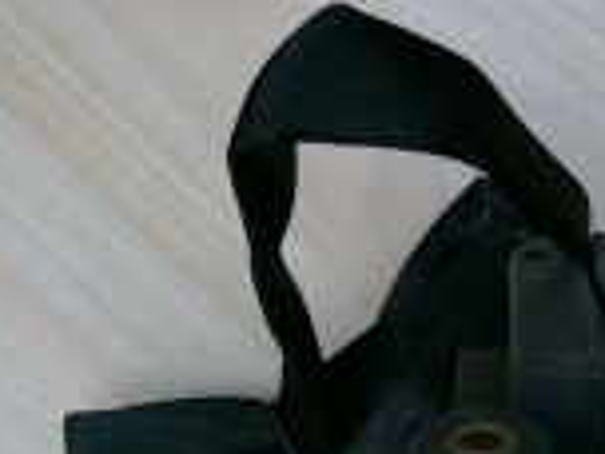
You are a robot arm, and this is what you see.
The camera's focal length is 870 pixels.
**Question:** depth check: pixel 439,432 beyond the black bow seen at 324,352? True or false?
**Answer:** false

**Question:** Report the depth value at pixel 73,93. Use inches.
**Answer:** approximately 7 in

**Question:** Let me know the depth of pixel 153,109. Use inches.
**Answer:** approximately 7 in

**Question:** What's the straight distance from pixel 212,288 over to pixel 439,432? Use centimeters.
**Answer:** approximately 11 cm

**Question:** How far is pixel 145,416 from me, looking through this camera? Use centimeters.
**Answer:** approximately 16 cm

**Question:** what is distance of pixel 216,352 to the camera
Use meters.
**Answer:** approximately 0.17 m

